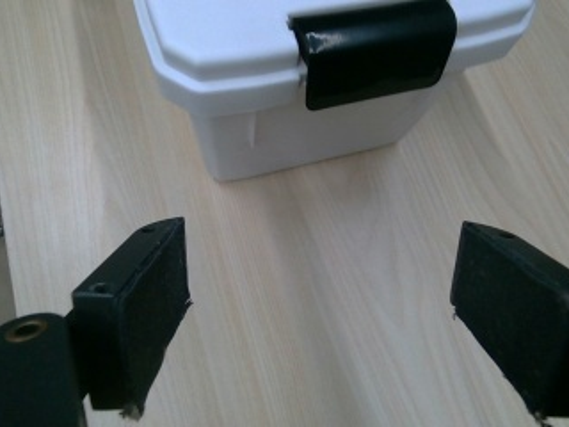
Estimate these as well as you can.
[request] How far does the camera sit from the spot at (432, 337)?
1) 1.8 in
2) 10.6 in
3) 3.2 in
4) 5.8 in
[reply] 2)
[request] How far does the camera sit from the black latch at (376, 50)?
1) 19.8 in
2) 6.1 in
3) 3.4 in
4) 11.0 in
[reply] 2)
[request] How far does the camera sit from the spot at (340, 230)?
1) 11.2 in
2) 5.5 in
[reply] 1)
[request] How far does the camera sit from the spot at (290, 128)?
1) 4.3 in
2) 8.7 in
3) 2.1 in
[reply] 2)
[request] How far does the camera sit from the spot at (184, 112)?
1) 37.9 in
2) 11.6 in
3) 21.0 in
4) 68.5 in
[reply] 2)
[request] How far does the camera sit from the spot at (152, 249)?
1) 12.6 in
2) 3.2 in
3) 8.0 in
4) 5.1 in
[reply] 2)
